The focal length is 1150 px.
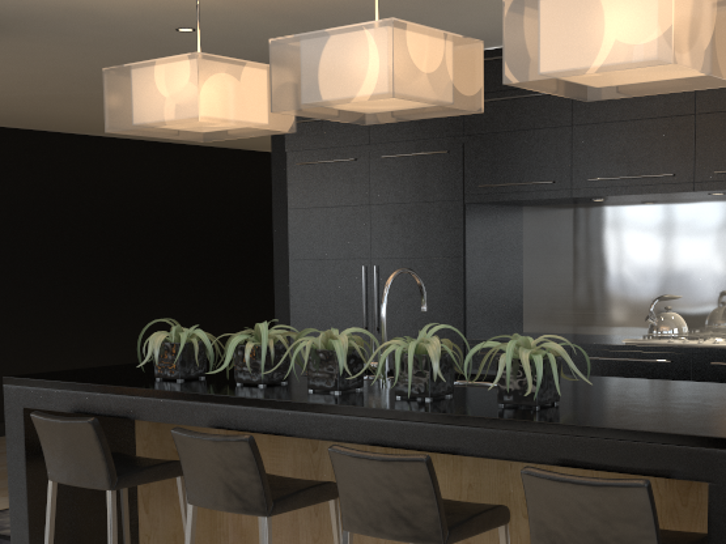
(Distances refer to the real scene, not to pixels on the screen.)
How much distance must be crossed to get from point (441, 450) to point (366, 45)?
1.39 meters

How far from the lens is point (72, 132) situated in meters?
10.9

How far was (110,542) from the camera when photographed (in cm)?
423

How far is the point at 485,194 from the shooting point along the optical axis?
22.7ft

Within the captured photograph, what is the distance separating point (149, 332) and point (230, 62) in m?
7.43

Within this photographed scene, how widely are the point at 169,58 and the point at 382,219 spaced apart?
3067mm

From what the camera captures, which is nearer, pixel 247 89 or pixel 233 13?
pixel 247 89

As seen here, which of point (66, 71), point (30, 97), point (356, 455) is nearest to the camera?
point (356, 455)

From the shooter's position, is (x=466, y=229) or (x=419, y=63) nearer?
(x=419, y=63)

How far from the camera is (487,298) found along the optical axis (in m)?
7.19

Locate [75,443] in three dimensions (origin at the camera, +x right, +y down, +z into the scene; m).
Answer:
(-1.07, 0.64, 4.27)

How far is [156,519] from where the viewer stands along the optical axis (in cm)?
500

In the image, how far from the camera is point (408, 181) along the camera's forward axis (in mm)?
7243

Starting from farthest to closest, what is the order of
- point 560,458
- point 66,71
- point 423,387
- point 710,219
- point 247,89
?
1. point 66,71
2. point 710,219
3. point 247,89
4. point 423,387
5. point 560,458

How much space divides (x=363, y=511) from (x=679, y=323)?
344 cm

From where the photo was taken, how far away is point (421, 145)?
7196mm

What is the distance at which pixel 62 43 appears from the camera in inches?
258

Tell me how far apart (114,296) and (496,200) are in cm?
550

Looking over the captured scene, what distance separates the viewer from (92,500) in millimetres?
4875

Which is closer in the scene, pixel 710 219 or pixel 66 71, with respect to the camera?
pixel 710 219

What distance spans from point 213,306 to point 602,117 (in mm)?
6679

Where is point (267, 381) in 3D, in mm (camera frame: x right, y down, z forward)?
(-348, 398, 4186)

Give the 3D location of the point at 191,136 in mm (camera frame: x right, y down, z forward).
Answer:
(-742, -580, 5077)
